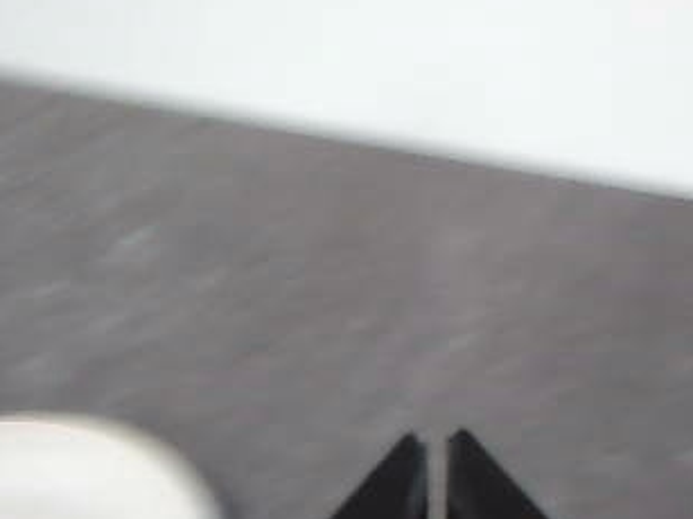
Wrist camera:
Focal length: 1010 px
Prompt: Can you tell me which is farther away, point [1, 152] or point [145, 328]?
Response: point [1, 152]

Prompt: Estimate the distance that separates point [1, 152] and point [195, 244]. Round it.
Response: 23 centimeters

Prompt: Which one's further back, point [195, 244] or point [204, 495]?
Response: point [195, 244]

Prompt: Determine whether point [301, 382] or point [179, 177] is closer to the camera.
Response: point [301, 382]

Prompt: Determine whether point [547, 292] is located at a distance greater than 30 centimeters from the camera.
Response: yes

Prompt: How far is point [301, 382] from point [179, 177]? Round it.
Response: 27 centimeters

